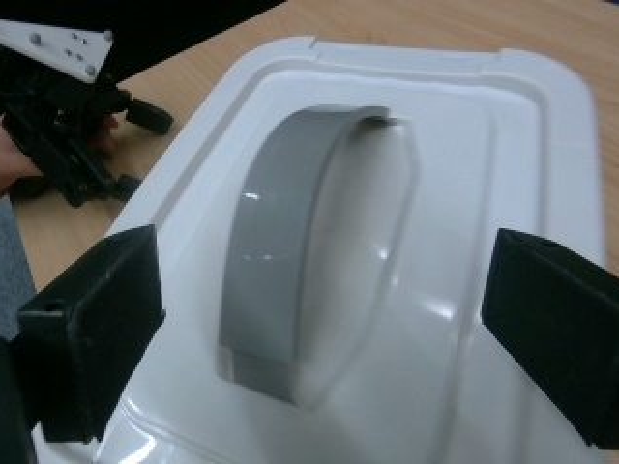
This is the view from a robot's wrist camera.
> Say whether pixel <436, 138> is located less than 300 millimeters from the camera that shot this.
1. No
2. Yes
2
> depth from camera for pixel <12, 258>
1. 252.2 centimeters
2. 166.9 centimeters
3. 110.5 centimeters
3
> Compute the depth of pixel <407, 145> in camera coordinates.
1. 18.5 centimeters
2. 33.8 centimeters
1
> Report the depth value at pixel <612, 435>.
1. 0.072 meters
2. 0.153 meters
1
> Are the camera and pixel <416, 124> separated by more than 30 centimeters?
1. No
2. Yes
1
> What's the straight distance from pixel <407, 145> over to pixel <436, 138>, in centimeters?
1.6 centimeters.
